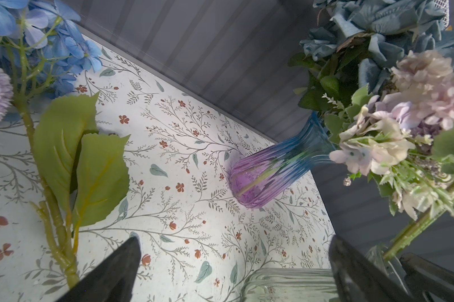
To widen the gap between the vase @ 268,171 and the orange flower @ 10,252 by nudging only the orange flower @ 10,252, which side of the orange flower @ 10,252 do you touch, right or left, in the camera's view? -> right
Seen from the camera, does reaching the orange flower @ 10,252 from its left put the hand between the vase and the orange flower @ 10,252? -> no
Of the statements the orange flower @ 10,252 is nearer or the vase is nearer, regarding closeness to the lens, which one is an error? -> the vase is nearer
Which of the vase or the orange flower @ 10,252 leaves more empty space between itself and the top of the image? -> the orange flower
